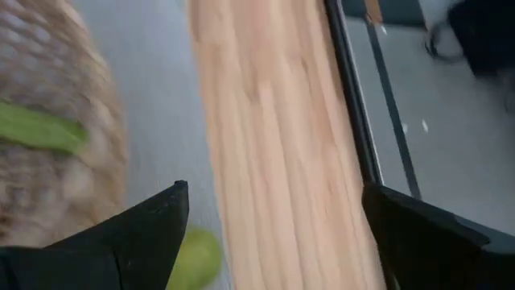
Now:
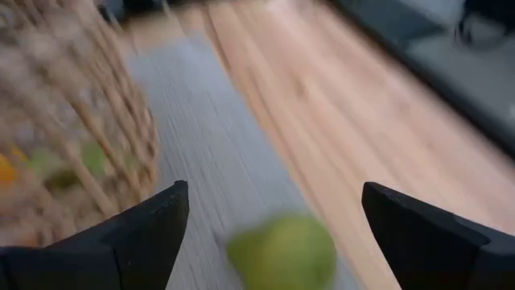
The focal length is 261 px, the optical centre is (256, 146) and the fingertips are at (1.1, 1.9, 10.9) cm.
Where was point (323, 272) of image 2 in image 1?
[206, 279]
